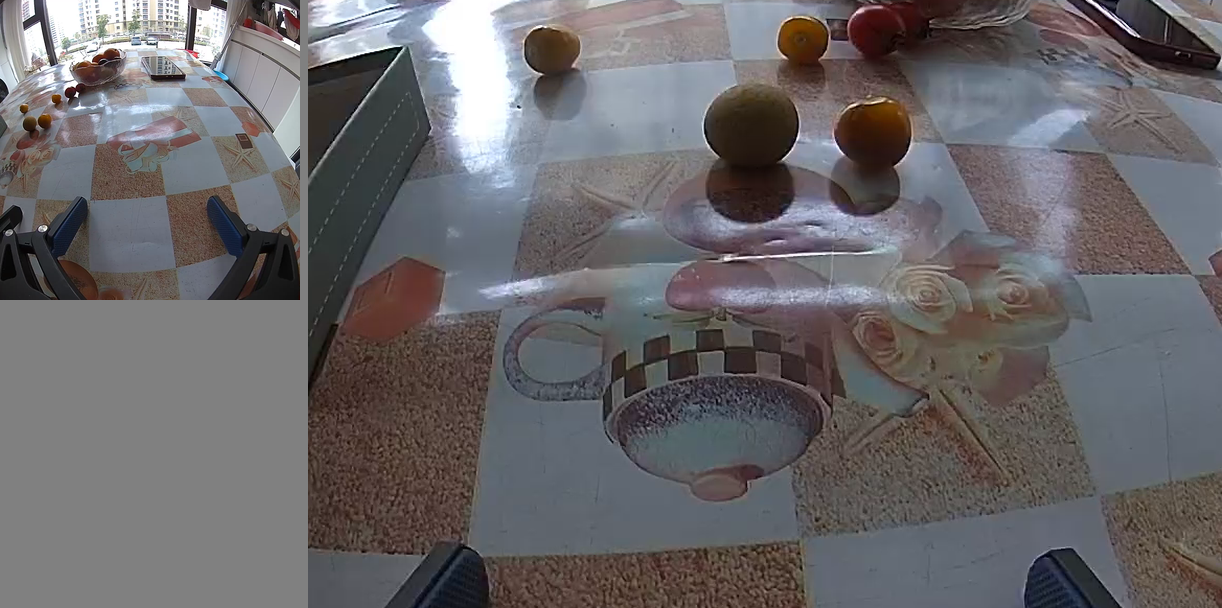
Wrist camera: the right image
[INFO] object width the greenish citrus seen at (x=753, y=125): 2.8 centimeters
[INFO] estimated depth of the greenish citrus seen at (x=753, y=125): 17.3 centimeters
